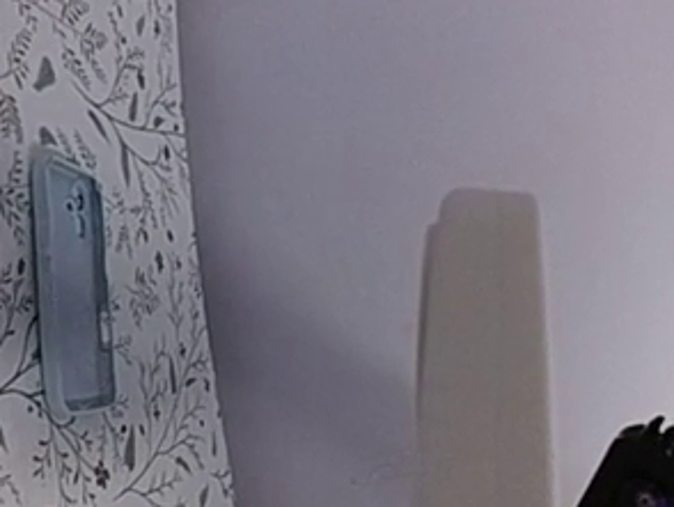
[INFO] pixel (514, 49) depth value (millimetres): 739
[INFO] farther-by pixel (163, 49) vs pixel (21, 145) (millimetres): 265
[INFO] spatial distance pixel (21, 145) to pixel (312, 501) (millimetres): 484
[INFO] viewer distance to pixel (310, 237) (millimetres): 763
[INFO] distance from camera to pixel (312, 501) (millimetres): 767
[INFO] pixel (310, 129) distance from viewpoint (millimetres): 763
